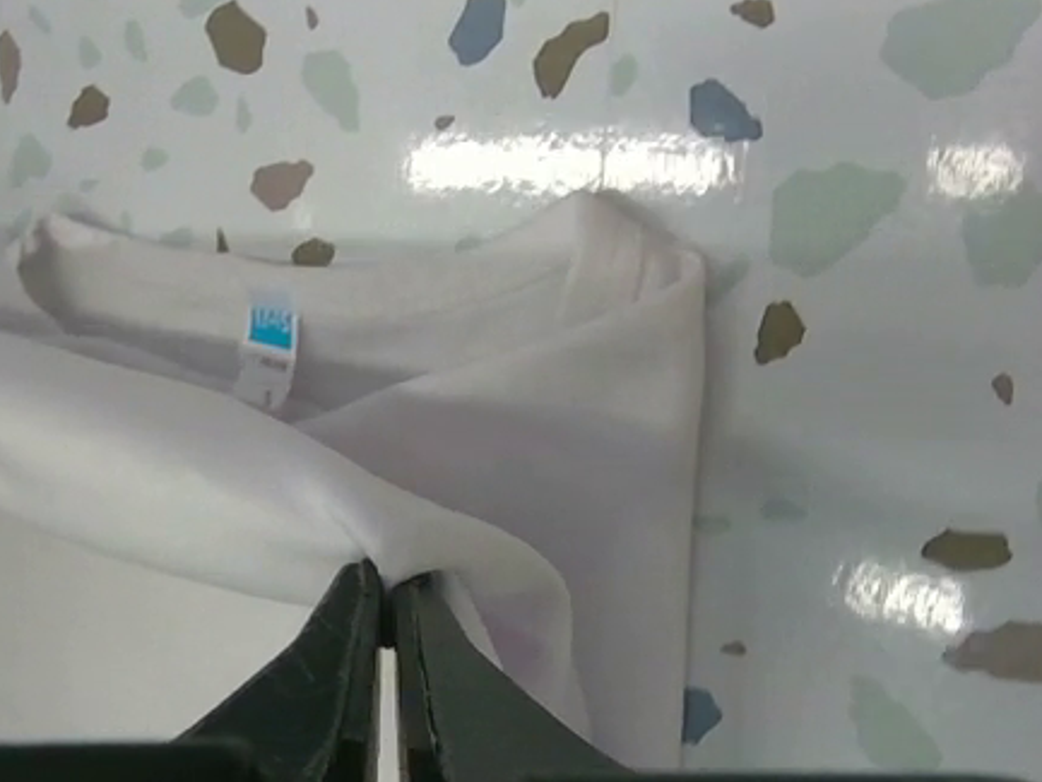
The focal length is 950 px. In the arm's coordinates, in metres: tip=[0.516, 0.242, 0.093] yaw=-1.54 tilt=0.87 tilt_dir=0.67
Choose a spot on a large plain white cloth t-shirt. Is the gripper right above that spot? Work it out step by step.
Large plain white cloth t-shirt: pixel (487, 424)
Going straight down, the gripper lands at: (479, 546)
Error right in the image ≈ -0.019 m
Error up in the image ≈ 0.016 m
Image right, in the arm's axes = (cos(yaw), sin(yaw)) = (cos(-1.54), sin(-1.54)) = (0.031, -1.000)
Image up, in the arm's axes = (-sin(yaw), cos(yaw)) = (1.000, 0.031)
Move = error right × image right + error up × image up = -0.019 × (0.031, -1.000) + 0.016 × (1.000, 0.031) = (0.015, 0.019) m
Goal = tip + move = (0.516, 0.242) + (0.015, 0.019) = (0.531, 0.261) m
Distance to move = √(0.015² + 0.019²) = 0.024 m
Lined up (within 0.02 m)? 0.024 ≥ 0.02, so no
